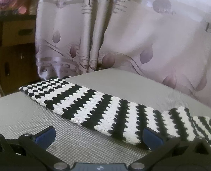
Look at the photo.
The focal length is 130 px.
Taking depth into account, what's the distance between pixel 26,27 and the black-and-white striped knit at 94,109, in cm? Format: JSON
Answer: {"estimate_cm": 68.5}
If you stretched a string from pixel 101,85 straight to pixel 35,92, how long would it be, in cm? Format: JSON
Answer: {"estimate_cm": 19.0}
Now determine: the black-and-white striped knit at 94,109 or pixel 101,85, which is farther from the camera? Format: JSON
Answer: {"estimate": "pixel 101,85"}
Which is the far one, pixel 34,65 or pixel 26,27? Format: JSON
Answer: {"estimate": "pixel 34,65"}
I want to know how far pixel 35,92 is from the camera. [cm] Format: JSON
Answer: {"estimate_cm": 26.1}
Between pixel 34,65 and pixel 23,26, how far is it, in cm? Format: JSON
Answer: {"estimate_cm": 27.9}
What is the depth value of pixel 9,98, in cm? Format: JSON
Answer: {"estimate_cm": 23.6}
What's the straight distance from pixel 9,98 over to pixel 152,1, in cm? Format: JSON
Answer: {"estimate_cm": 56.7}
